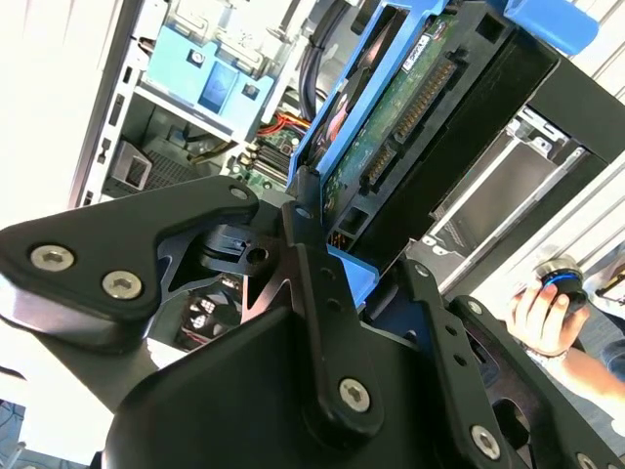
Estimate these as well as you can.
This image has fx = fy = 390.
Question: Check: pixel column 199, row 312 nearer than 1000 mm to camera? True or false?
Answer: True.

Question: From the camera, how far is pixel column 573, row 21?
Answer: 91 mm.

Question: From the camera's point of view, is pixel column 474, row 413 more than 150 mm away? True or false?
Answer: False.

